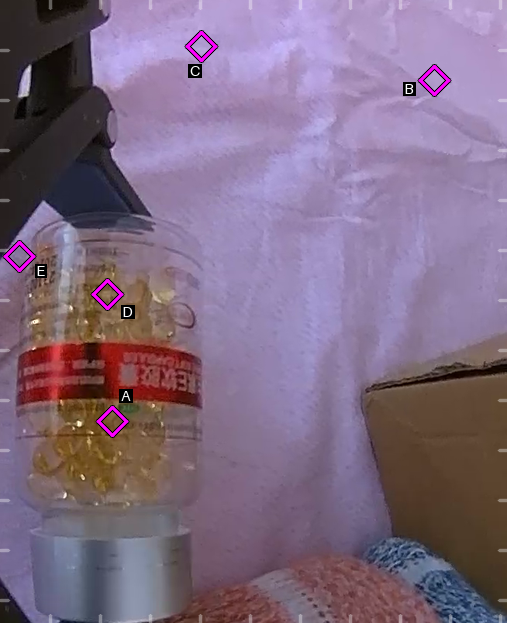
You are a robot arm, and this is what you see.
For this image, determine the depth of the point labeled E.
16.1 centimetres
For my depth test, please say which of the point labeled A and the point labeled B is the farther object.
the point labeled B
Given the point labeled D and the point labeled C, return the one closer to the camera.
the point labeled D
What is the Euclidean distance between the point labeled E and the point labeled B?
22.7 centimetres
